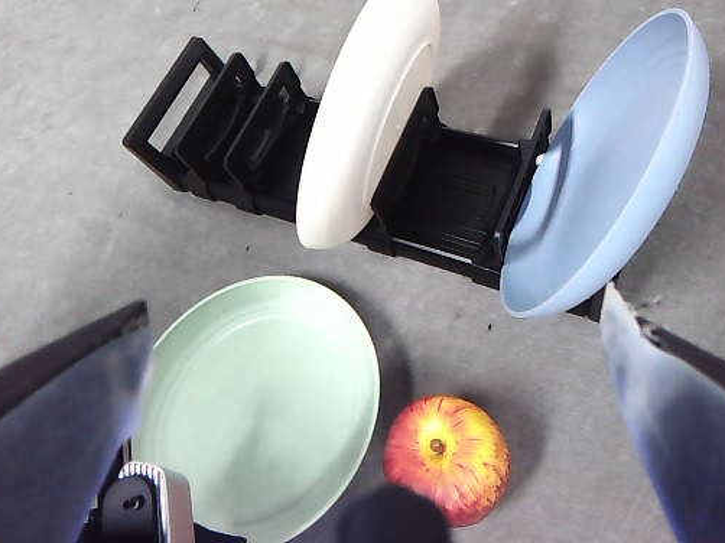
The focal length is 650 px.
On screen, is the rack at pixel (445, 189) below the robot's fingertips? Nope.
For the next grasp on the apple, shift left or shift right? right
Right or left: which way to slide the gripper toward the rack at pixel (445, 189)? right
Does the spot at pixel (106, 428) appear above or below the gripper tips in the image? Below.
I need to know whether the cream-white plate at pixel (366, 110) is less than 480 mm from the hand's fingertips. Yep.
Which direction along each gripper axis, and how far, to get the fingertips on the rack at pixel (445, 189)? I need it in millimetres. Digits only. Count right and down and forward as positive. (50, 110, 365)
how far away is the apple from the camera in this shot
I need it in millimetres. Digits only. 366
